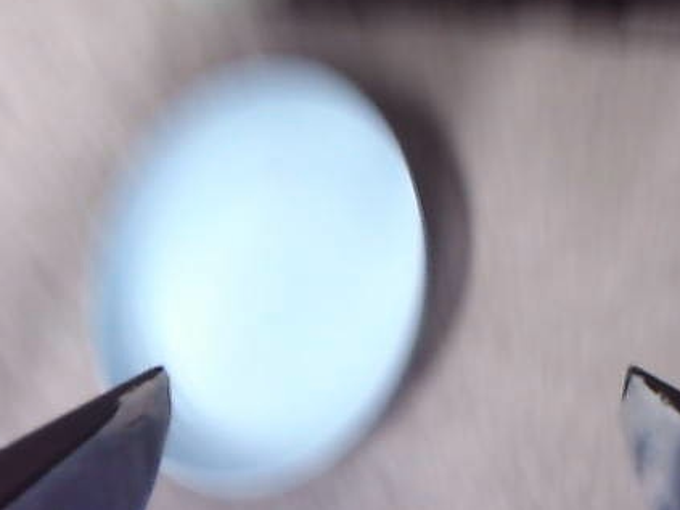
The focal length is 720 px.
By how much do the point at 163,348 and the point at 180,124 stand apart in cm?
12.1

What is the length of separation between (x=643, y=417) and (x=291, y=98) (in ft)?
0.924

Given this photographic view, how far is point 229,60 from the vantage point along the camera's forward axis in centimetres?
43.4

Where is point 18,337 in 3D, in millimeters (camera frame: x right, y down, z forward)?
(-205, 53, 487)

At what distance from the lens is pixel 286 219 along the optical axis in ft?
1.238

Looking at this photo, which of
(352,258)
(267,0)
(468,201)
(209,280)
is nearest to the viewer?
(468,201)

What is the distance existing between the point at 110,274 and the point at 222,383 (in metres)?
0.085

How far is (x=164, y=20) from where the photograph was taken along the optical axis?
0.475 metres

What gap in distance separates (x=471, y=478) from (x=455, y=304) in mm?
73

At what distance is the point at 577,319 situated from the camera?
0.283 meters

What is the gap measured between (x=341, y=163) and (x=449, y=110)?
6.0 cm

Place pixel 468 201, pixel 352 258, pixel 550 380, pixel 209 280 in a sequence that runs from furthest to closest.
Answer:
pixel 209 280
pixel 352 258
pixel 468 201
pixel 550 380

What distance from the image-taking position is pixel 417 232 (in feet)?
1.057

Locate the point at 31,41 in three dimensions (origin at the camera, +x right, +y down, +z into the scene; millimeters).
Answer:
(-226, -158, 554)

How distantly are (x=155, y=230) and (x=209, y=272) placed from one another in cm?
4.0

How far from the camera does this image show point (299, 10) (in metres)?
0.410

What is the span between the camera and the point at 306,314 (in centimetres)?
35.9

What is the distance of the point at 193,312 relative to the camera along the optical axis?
0.400 metres

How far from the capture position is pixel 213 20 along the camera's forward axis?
449mm

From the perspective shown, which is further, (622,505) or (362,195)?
(362,195)

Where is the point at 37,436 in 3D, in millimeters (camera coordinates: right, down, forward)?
(-41, 25, 103)

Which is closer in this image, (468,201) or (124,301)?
(468,201)

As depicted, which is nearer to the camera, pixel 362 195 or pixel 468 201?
pixel 468 201
